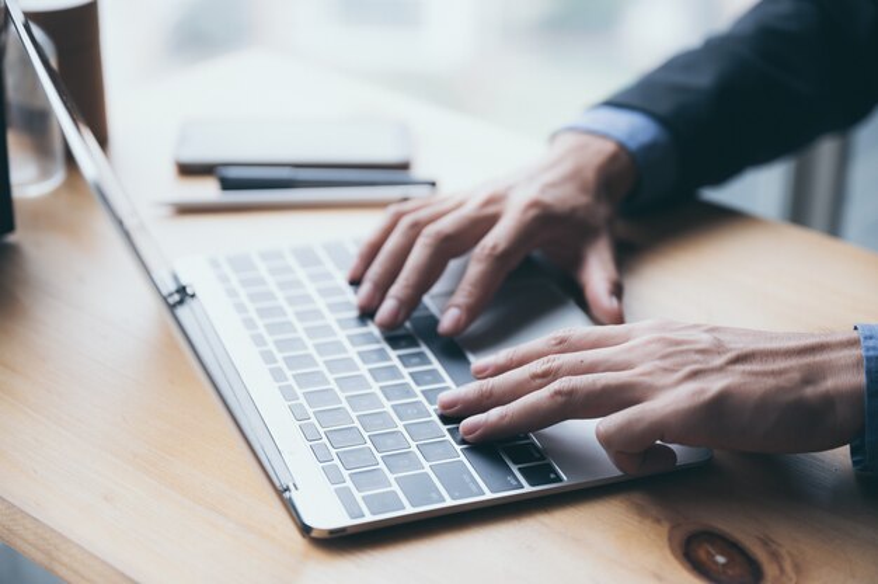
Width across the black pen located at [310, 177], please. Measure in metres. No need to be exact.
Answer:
0.01 m
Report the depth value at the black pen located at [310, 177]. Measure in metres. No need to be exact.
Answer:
0.97 m
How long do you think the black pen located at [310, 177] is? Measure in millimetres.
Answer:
132 mm
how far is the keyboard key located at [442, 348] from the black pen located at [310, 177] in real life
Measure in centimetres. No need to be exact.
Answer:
21 cm
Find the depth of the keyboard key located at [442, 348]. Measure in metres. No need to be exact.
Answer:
0.81 m
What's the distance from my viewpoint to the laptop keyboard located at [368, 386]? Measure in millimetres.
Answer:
768 mm
